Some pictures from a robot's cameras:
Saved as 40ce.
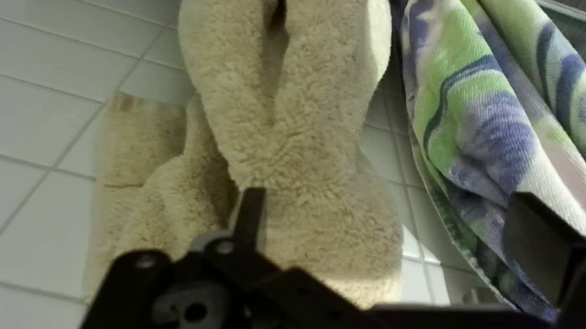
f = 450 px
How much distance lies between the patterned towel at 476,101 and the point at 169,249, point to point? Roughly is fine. Straight-line distance, the patterned towel at 476,101 to the point at 169,249: 19 cm.
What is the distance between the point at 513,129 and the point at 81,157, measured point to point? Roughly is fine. The 3D distance between the point at 513,129 and the point at 81,157 comes to 24 cm.
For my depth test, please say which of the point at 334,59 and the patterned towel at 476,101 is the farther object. As for the point at 334,59 and the patterned towel at 476,101, the farther away is the patterned towel at 476,101.
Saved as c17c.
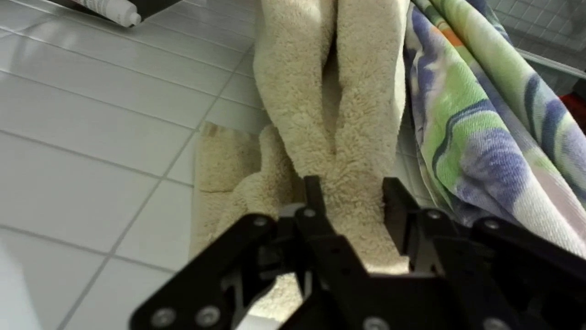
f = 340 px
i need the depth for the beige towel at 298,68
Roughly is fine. The estimated depth of the beige towel at 298,68 from the camera is 22 cm.
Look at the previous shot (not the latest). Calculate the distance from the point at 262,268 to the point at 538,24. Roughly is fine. distance from the point at 262,268 to the point at 538,24 is roughly 28 cm
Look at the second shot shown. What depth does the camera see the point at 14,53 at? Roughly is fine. Along the camera's viewing axis, the point at 14,53 is 33 cm out.
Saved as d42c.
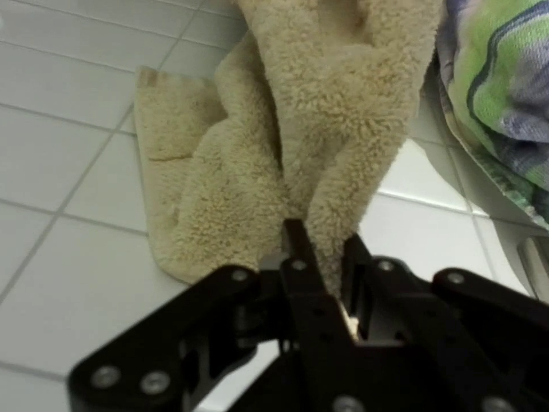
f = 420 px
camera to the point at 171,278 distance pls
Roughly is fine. From the viewpoint of this photo, the point at 171,278 is 19 cm away.
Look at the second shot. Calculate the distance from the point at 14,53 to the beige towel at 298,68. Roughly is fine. The point at 14,53 and the beige towel at 298,68 sit about 30 cm from each other.
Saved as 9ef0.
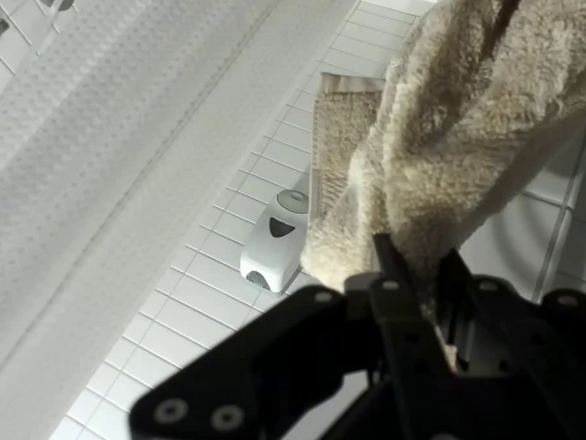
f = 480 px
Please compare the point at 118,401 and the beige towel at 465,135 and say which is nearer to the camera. Measured from the camera, the closer of the point at 118,401 and the beige towel at 465,135 is the beige towel at 465,135.
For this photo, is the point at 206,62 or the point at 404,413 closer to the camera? Checking the point at 206,62 against the point at 404,413, the one with less depth is the point at 404,413.
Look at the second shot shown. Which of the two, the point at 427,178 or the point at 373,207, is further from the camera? Checking the point at 427,178 against the point at 373,207, the farther from the camera turns out to be the point at 427,178.
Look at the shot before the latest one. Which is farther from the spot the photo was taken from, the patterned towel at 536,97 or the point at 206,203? Comparing how far the patterned towel at 536,97 and the point at 206,203 are from the camera, the farther is the patterned towel at 536,97.
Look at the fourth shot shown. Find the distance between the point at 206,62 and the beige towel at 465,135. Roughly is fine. A string stretched from the point at 206,62 to the beige towel at 465,135 would measure 30 cm.
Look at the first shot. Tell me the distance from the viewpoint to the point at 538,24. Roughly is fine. The depth of the point at 538,24 is 29 cm.
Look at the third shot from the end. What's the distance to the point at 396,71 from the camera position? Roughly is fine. From where the picture was taken, the point at 396,71 is about 26 cm away.
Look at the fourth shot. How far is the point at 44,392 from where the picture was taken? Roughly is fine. The z-distance from the camera to the point at 44,392 is 37 cm.
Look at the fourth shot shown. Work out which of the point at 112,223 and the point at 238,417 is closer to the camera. Of the point at 238,417 and the point at 112,223, the one nearer the lens is the point at 238,417.
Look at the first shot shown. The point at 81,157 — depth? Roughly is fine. Looking through the camera, the point at 81,157 is about 26 cm away.
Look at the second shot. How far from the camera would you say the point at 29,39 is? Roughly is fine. Seen from the camera, the point at 29,39 lies at a depth of 35 cm.
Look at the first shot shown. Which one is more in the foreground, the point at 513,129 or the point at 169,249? Between the point at 169,249 and the point at 513,129, the nearer to the camera turns out to be the point at 169,249.
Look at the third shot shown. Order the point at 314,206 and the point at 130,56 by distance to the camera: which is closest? Of the two, the point at 314,206 and the point at 130,56, the one nearest the camera is the point at 314,206.
